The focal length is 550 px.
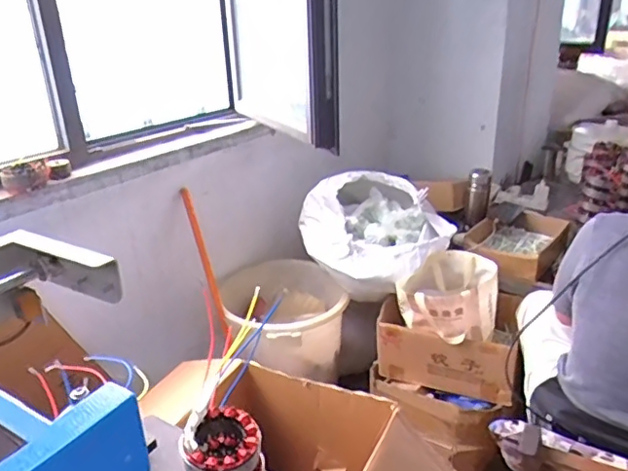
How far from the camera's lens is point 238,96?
1.717m

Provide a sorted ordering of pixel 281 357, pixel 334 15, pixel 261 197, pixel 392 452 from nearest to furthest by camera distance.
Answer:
1. pixel 392 452
2. pixel 334 15
3. pixel 281 357
4. pixel 261 197

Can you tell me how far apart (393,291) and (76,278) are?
108.6 cm

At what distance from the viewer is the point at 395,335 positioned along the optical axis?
1.477 meters

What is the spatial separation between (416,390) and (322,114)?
0.796 meters

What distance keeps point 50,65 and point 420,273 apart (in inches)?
43.27

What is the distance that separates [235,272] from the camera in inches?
72.16

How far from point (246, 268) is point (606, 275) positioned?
1154 mm

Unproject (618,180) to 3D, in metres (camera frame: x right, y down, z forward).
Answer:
(0.846, -0.153, 1.524)

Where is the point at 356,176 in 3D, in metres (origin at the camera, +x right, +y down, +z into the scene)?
(0.126, -0.174, 1.618)

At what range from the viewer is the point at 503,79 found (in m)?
2.137

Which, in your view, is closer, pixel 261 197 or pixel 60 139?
pixel 60 139

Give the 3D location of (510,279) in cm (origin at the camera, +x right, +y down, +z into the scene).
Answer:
(53.6, 12.1, 149.5)

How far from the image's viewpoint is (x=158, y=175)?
1.484 metres

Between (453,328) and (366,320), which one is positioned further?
(366,320)

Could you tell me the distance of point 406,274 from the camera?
1506mm

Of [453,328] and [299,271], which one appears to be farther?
[299,271]

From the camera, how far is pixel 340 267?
159.1cm

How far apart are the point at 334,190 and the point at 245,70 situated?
1.477 feet

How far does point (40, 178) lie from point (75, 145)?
17.5 centimetres

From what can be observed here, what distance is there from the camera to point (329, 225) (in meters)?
1.595

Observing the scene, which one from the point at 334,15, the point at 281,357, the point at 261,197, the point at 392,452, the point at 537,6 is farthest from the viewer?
the point at 537,6

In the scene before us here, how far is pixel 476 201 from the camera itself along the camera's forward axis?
5.629ft
